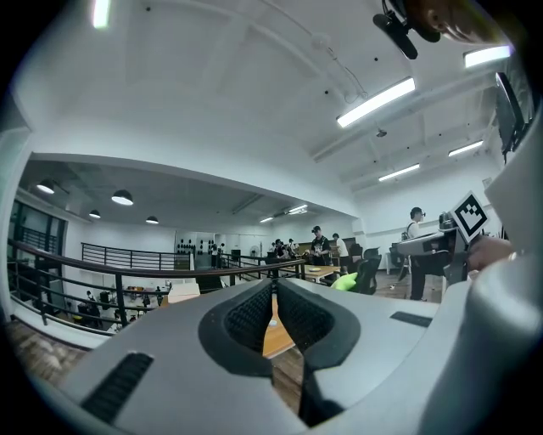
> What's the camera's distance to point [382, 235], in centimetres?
around 385.4 centimetres
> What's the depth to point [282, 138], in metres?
around 2.573 metres
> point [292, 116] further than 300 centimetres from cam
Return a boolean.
false
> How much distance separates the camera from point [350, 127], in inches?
around 87.1 inches
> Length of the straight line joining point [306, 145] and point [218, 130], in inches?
around 84.6 inches
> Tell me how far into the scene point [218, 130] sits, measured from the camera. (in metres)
around 1.665 metres
